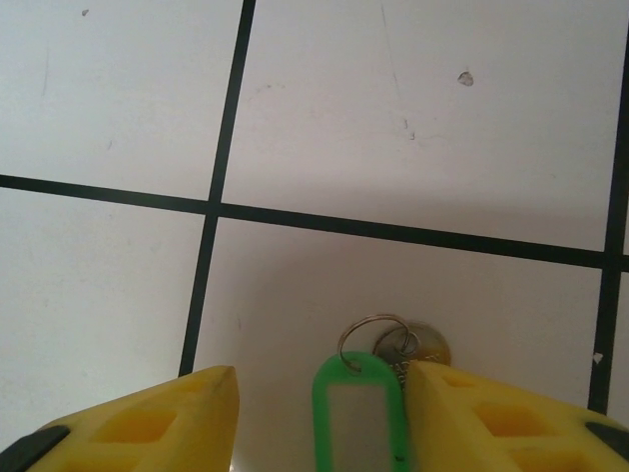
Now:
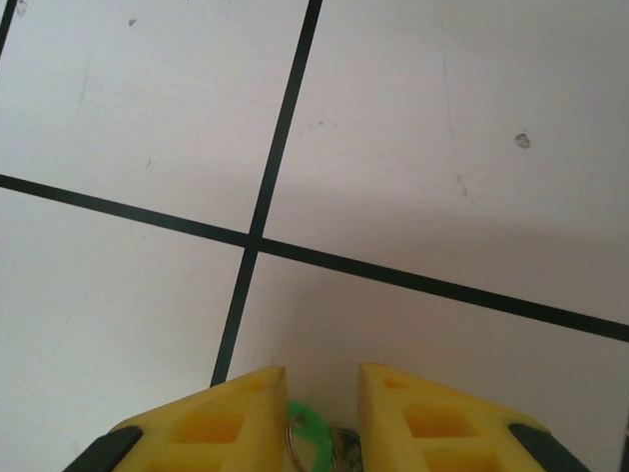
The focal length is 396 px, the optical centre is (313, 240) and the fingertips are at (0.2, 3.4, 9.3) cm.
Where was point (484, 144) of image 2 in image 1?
[428, 86]
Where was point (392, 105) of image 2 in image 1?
[335, 60]
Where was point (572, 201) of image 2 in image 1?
[520, 132]
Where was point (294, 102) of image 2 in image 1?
[241, 70]
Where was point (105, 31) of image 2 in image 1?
[61, 25]
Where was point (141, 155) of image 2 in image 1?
[102, 137]
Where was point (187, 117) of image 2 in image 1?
[142, 96]
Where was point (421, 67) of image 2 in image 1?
[361, 21]
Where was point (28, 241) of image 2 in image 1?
[3, 232]
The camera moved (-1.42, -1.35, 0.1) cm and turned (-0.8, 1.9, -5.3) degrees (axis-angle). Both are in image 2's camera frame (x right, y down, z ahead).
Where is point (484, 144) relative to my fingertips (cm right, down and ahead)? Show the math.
Same point in image 1: (428, 86)
Lens distortion: small
Corrected for the turn = (428, 86) rotated by (0.8, -1.9, 5.3) degrees = (428, 92)
Shift in x = 428 − 484 = -56 px
Pixels from centre = 428 − 313 = 115 px
Depth = (focal length × move right − pixels from centre × move ahead) / shift = (396 × (-1.42) − 115 × 0.1) / (-56) = (-562.32 − 11.5) / (-56) = -573.82 / (-56) = 10.2 cm
Right of the camera = (x − centre x) × depth / focal length = (484 − 313) × 10.2 / 396 = 4.4 cm
Down from the camera = (y − centre y) × depth / focal length = (144 − 240) × 10.2 / 396 = -2.5 cm
From the fingertips = (right, down, depth) − fingertips = (4.4, -2.5, 10.2) − (0.2, 3.4, 9.3) = (4.2, -5.9, 0.9) cm
Between the fingers? no
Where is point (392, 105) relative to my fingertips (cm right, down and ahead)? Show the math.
Same point in image 1: (335, 60)
Lens distortion: small
Corrected for the turn = (335, 60) rotated by (0.8, -1.9, 5.3) degrees = (339, 56)
Shift in x = 339 − 392 = -53 px
Pixels from centre = 339 − 313 = 26 px
Depth = (focal length × move right − pixels from centre × move ahead) / shift = (396 × (-1.42) − 26 × 0.1) / (-53) = (-562.32 − 2.6) / (-53) = -564.92 / (-53) = 10.7 cm
Right of the camera = (x − centre x) × depth / focal length = (392 − 313) × 10.7 / 396 = 2.1 cm
Down from the camera = (y − centre y) × depth / focal length = (105 − 240) × 10.7 / 396 = -3.6 cm
From the fingertips = (right, down, depth) − fingertips = (2.1, -3.6, 10.7) − (0.2, 3.4, 9.3) = (1.9, -7.0, 1.4) cm
Between the fingers? no
